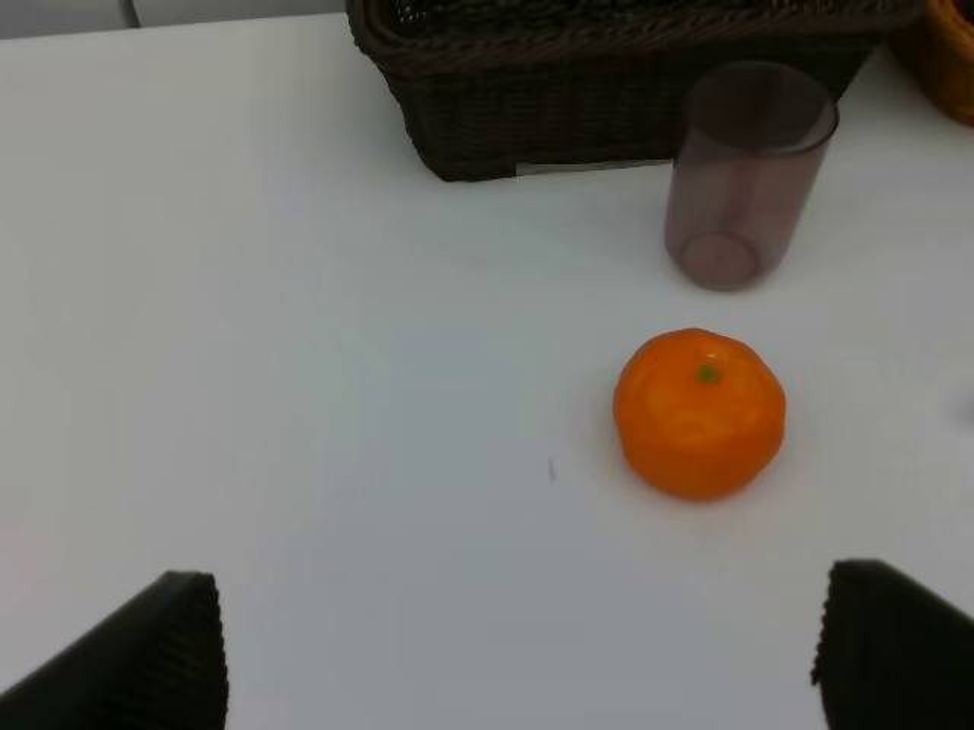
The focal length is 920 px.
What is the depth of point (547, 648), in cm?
38.6
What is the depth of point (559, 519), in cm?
42.1
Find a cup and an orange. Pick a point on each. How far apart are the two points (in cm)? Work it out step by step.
Cup: pixel (746, 174), depth ≈ 42.9 cm
Orange: pixel (700, 412), depth ≈ 39.2 cm
Difference across the image ≈ 11.2 cm
Depth difference = 42.9 − 39.2 = 3.7 cm
Distance = √(difference across the image² + depth difference²) = √(11.2² + 3.7²) = 11.8 cm
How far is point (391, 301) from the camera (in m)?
0.497
